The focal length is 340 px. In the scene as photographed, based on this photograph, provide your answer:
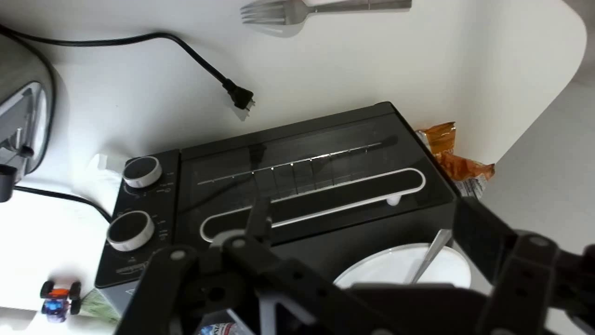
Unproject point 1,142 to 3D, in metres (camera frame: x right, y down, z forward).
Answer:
(-0.295, -0.027, 0.339)

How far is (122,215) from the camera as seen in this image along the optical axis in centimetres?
35.3

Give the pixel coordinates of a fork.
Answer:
[320,8]

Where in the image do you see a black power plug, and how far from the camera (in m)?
[240, 97], 0.431 m

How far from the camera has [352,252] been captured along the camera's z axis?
1.121 feet

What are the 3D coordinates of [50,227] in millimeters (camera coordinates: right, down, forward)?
(-371, 87, 510)

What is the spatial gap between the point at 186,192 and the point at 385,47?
1.037ft

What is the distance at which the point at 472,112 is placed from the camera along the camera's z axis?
21.61 inches

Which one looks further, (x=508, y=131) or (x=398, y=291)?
(x=508, y=131)

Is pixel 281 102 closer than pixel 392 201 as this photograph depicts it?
No

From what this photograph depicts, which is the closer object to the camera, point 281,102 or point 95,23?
point 95,23

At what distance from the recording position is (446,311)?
8.7cm

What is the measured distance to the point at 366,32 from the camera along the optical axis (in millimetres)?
438

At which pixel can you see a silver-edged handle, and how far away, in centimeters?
(316, 203), 30.6 centimeters

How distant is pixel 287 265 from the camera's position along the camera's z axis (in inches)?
3.76

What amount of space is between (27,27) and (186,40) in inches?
6.37

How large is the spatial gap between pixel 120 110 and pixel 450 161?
0.48m

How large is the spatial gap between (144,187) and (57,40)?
185mm

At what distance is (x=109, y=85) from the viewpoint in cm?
41.5

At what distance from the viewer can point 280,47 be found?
0.43 metres
